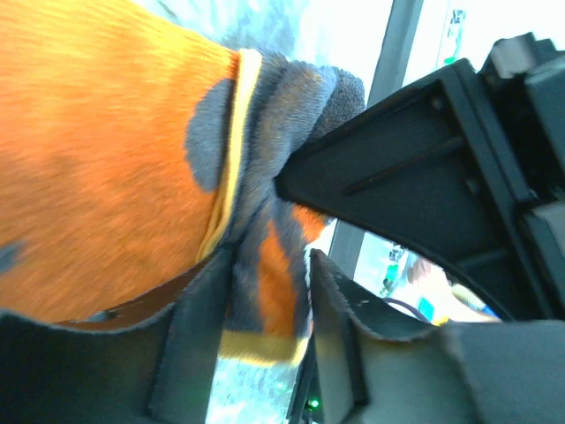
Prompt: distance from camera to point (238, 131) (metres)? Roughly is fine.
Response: Roughly 0.13 m.

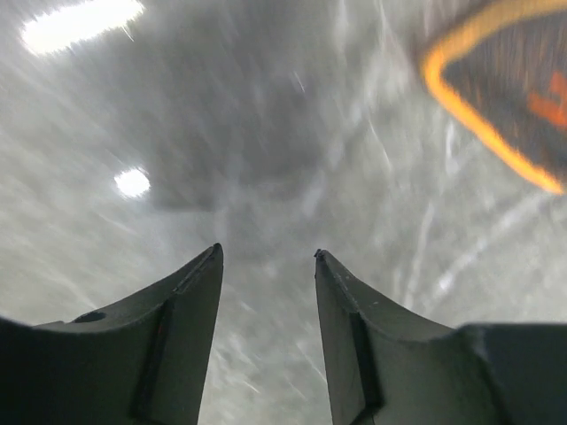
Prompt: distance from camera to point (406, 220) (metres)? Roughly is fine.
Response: Roughly 0.20 m.

